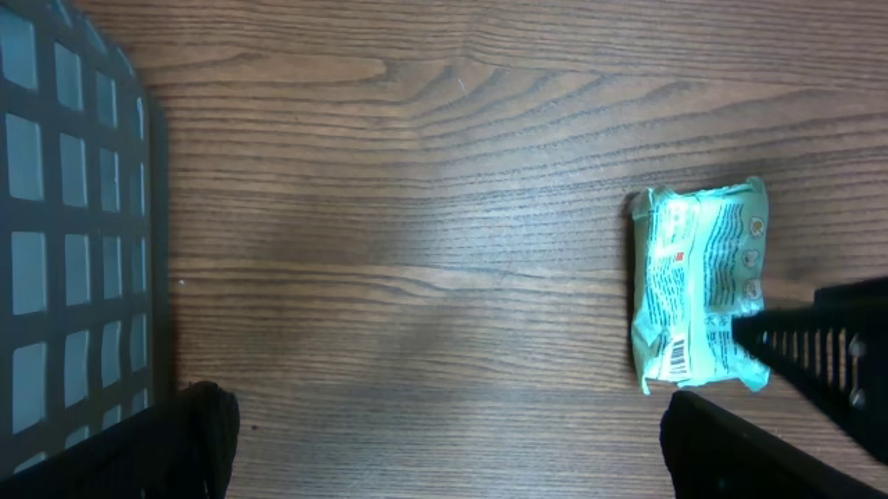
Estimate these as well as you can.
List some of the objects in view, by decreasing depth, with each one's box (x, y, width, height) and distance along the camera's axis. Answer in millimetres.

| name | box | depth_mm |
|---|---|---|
| teal plastic packet | [630, 177, 140, 217] | 251 |
| gray plastic basket | [0, 0, 157, 478] | 165 |

